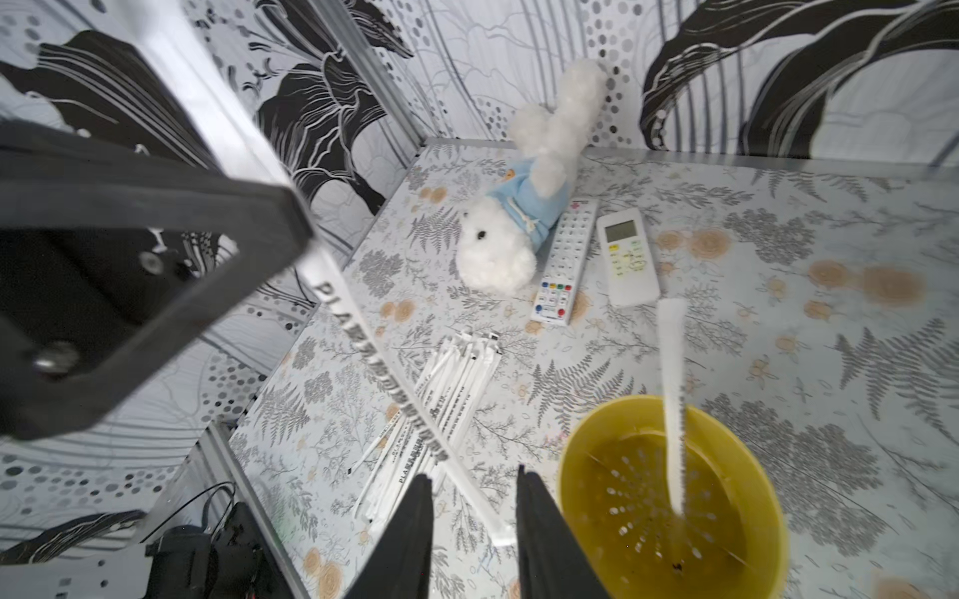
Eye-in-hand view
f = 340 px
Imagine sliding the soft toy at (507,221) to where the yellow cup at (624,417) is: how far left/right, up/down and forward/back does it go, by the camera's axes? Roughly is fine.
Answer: right: 0.07 meters, down: 0.18 meters and back: 0.18 meters
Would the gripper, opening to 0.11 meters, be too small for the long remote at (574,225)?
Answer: no
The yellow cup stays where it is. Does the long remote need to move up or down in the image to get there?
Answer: down
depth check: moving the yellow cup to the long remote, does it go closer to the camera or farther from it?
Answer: farther
